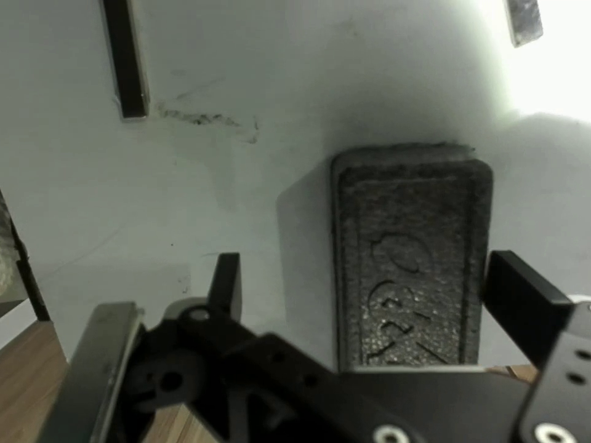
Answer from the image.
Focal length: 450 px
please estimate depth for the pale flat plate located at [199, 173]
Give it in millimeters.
approximately 188 millimeters
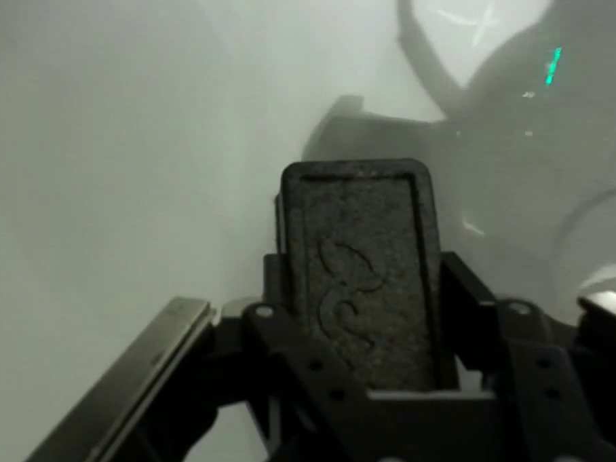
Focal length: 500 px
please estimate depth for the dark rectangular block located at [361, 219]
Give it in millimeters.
approximately 165 millimeters
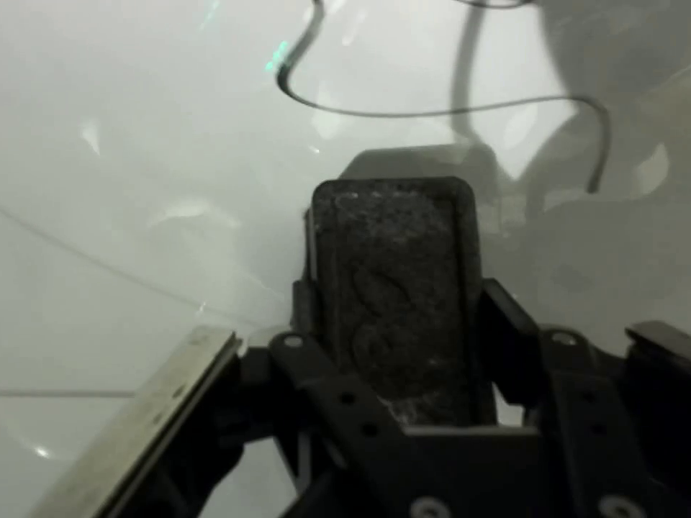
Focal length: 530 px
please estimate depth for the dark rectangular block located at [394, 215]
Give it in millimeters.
approximately 168 millimeters
